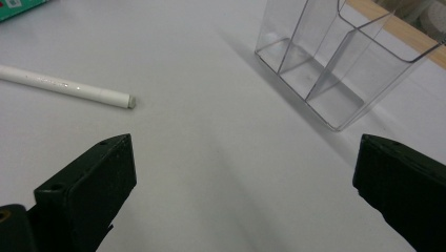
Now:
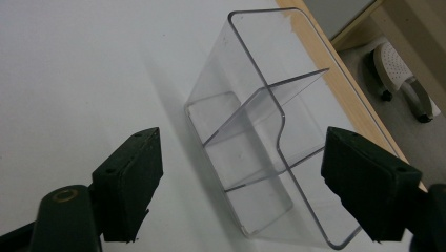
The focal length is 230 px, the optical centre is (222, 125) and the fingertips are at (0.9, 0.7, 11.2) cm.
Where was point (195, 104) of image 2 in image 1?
[262, 50]
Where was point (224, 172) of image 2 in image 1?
[300, 89]
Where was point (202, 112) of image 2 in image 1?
[268, 54]
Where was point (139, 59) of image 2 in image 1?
[212, 31]
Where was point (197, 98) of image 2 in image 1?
[262, 46]
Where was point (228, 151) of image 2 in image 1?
[298, 75]
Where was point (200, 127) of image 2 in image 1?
[271, 63]
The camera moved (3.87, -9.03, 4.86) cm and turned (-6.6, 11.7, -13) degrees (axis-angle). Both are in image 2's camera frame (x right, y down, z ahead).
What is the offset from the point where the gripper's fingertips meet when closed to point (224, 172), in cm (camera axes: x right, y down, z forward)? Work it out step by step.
In image 1: (300, 89)
Lens distortion: small
Without the rotation = (300, 89) rotated by (6.6, -11.7, 13) degrees = (260, 77)
Shift in y = 77 − 172 = -95 px
Pixels from centre = 77 − 125 = -48 px
Depth = (focal length × move down − pixels from centre × move ahead) / shift = (230 × (-9.03) − (-48) × 4.86) / (-95) = (-2076.9 − (-233.28)) / (-95) = -1843.62 / (-95) = 19.4 cm
Right of the camera = (x − centre x) × depth / focal length = (224 − 222) × 19.4 / 230 = 0.2 cm
Down from the camera = (y − centre y) × depth / focal length = (172 − 125) × 19.4 / 230 = 4.0 cm
Offset = (right, down, depth) − fingertips = (0.2, 4.0, 19.4) − (0.9, 0.7, 11.2) = (-0.7, 3.3, 8.2) cm
Between the fingers? no
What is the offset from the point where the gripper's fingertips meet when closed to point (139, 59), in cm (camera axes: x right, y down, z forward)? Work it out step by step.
In image 1: (212, 31)
Lens distortion: small
Without the rotation = (212, 31) rotated by (6.6, -11.7, 13) degrees = (189, -9)
Shift in y = -9 − 59 = -68 px
Pixels from centre = -9 − 125 = -134 px
Depth = (focal length × move down − pixels from centre × move ahead) / shift = (230 × (-9.03) − (-134) × 4.86) / (-68) = (-2076.9 − (-651.24)) / (-68) = -1425.66 / (-68) = 21.0 cm
Right of the camera = (x − centre x) × depth / focal length = (139 − 222) × 21.0 / 230 = -7.6 cm
Down from the camera = (y − centre y) × depth / focal length = (59 − 125) × 21.0 / 230 = -6.0 cm
Offset = (right, down, depth) − fingertips = (-7.6, -6.0, 21.0) − (0.9, 0.7, 11.2) = (-8.5, -6.7, 9.8) cm
Between the fingers? no
